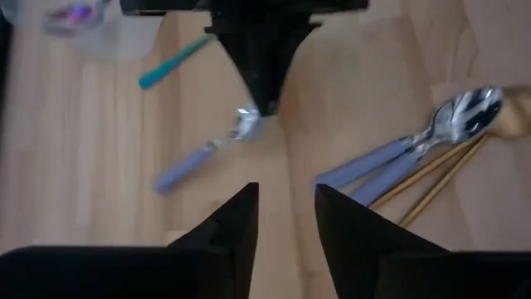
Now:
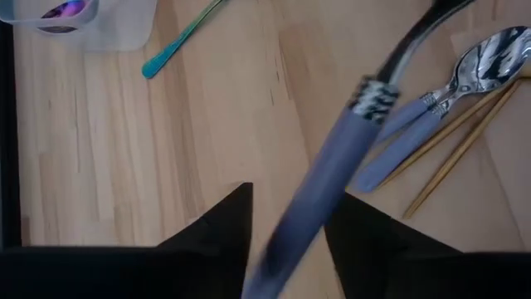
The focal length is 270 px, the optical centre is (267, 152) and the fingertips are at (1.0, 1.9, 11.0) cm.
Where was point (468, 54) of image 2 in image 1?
[443, 107]
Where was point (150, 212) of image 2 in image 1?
[128, 219]
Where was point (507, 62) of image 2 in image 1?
[477, 118]
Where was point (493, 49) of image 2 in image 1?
[465, 105]
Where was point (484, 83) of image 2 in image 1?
[456, 134]
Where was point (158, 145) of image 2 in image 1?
[145, 153]
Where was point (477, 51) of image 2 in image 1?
[451, 105]
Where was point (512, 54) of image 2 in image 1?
[481, 111]
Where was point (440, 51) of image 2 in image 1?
[421, 99]
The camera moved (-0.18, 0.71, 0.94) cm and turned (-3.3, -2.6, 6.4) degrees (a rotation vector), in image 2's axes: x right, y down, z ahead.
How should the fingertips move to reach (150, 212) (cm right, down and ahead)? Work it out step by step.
In image 1: (128, 219)
Lens distortion: small
Without the rotation = (128, 219) rotated by (3.3, 2.6, -6.4) degrees = (152, 215)
Disparity in y = 215 - 212 = 3 px, too small to triangulate
Estimated depth: about 29.4 cm
Right of the camera = (x - centre x) * depth / focal length = (150 - 267) * 29.4 / 270 = -12.7 cm
Down from the camera = (y - centre y) * depth / focal length = (212 - 152) * 29.4 / 270 = 6.5 cm
From the fingertips = (right, down, depth) - fingertips = (-12.7, 6.5, 29.4) - (1.0, 1.9, 11.0) = (-13.7, 4.6, 18.4) cm
Between the fingers? no
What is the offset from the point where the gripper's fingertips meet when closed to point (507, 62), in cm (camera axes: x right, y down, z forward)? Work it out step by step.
In image 1: (477, 118)
Lens distortion: small
Without the rotation = (477, 118) rotated by (3.3, 2.6, -6.4) degrees = (494, 75)
Disparity in x = 494 - 507 = -13 px
Pixels from centre = 494 - 267 = 227 px
Depth = (focal length * move right - pixels from centre * move ahead) / disparity = (270 * (-0.18) - 227 * 0.94) / (-13) = (-48.6 - 213.38) / (-13) = -261.98 / (-13) = 20.2 cm
Right of the camera: about 18.2 cm
Down from the camera: about -6.8 cm
From the fingertips = (right, down, depth) - fingertips = (18.2, -6.8, 20.2) - (1.0, 1.9, 11.0) = (17.2, -8.7, 9.2) cm
Between the fingers? no
